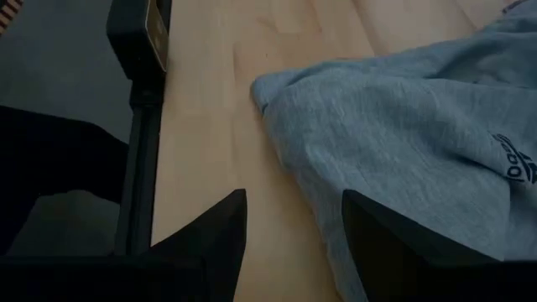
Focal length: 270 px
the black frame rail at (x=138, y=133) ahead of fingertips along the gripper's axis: 9 cm
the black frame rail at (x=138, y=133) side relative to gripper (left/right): left
